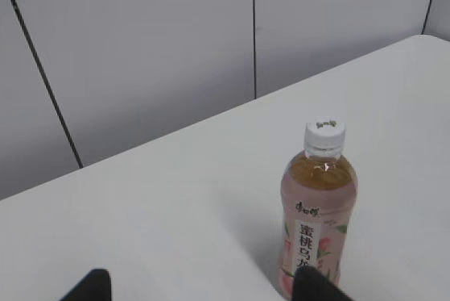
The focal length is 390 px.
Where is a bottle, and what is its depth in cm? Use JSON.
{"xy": [318, 215], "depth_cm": 33.5}
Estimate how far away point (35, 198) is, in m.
0.633
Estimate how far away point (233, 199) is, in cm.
57.0
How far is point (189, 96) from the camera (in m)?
0.818
